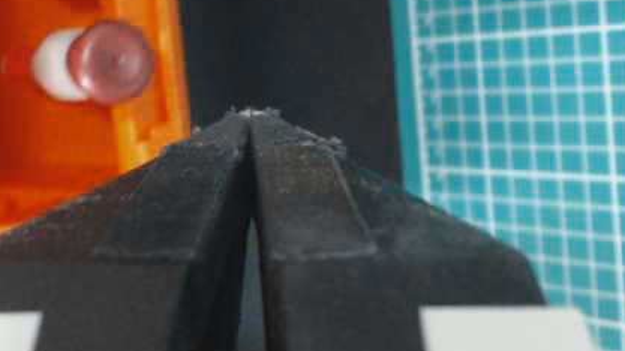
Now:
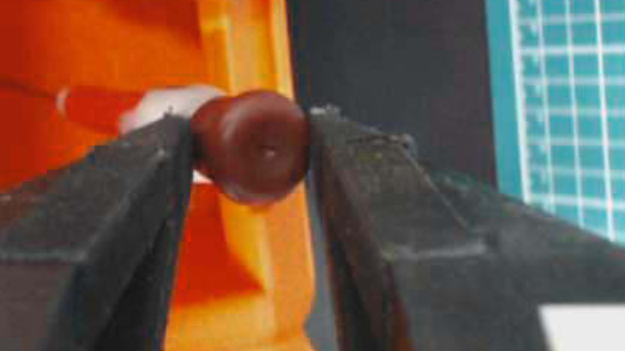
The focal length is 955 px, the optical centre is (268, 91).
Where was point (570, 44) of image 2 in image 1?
[455, 34]
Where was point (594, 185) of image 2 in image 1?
[481, 156]
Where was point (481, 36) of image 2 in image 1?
[388, 29]
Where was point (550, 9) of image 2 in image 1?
[440, 4]
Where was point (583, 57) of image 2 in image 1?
[466, 44]
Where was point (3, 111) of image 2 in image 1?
out of view
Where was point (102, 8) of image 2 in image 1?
out of view
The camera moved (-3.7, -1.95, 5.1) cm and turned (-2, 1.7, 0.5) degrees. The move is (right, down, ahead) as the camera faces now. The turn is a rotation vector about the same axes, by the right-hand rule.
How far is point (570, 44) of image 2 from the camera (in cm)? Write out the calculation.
In image 1: (455, 34)
Lens distortion: small
With the camera's turn undone = (455, 34) rotated by (2, -1.7, -0.5) degrees = (426, -1)
Shift in x = 426 − 570 = -144 px
Pixels from centre = 426 − 268 = 158 px
Depth = (focal length × move right − pixels from centre × move ahead) ÷ shift = (955 × (-3.7) − 158 × 5.1) ÷ (-144) = (-3533.5 − 805.8) ÷ (-144) = -4339.3 ÷ (-144) = 30.1 cm
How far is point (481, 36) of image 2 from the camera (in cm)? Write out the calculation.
In image 1: (388, 29)
Lens distortion: small
With the camera's turn undone = (388, 29) rotated by (2, -1.7, -0.5) degrees = (359, -5)
Shift in x = 359 − 481 = -122 px
Pixels from centre = 359 − 268 = 91 px
Depth = (focal length × move right − pixels from centre × move ahead) ÷ shift = (955 × (-3.7) − 91 × 5.1) ÷ (-122) = (-3533.5 − 464.1) ÷ (-122) = -3997.6 ÷ (-122) = 32.8 cm
